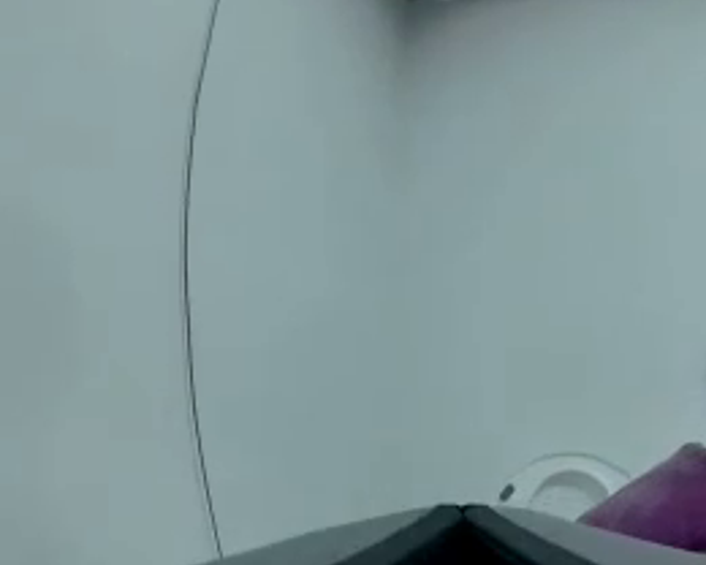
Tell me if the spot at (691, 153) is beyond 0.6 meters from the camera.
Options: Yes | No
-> Yes
